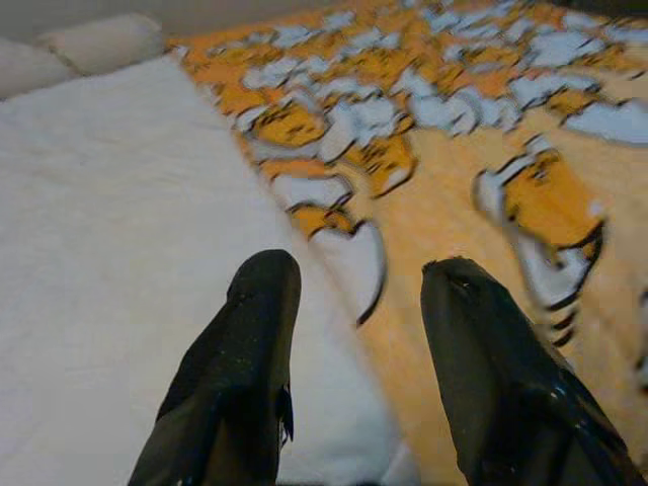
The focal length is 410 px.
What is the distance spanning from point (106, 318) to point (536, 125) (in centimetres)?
56.5

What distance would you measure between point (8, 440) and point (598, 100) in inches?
30.55

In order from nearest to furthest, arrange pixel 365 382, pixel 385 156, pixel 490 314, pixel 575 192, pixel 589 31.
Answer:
pixel 490 314
pixel 365 382
pixel 575 192
pixel 385 156
pixel 589 31

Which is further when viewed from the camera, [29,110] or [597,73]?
[29,110]

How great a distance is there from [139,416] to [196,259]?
17.5 centimetres

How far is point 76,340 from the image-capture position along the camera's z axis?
15.20 inches

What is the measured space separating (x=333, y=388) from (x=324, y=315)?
0.071 m

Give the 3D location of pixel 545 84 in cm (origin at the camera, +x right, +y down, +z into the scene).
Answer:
(33.9, -25.0, 62.7)

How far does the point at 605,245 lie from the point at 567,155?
0.525ft

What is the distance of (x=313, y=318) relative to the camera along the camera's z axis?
0.378 meters

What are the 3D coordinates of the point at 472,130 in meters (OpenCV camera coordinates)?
(0.193, -0.153, 0.540)

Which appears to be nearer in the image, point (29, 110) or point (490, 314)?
point (490, 314)

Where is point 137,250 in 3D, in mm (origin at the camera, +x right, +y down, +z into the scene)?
(-222, 6, 477)

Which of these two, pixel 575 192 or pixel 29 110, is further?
pixel 29 110

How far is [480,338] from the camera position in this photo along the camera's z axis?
6.9 centimetres

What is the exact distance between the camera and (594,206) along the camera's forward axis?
0.399 m

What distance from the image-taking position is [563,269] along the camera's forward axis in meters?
0.364

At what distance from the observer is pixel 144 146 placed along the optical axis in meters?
0.683

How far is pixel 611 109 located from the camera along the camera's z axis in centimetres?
55.5

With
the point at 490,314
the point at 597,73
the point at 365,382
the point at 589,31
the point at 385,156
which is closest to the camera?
the point at 490,314

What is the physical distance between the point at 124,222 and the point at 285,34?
75.4 cm

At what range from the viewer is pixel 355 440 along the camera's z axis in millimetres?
309

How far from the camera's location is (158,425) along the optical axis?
6.3 cm
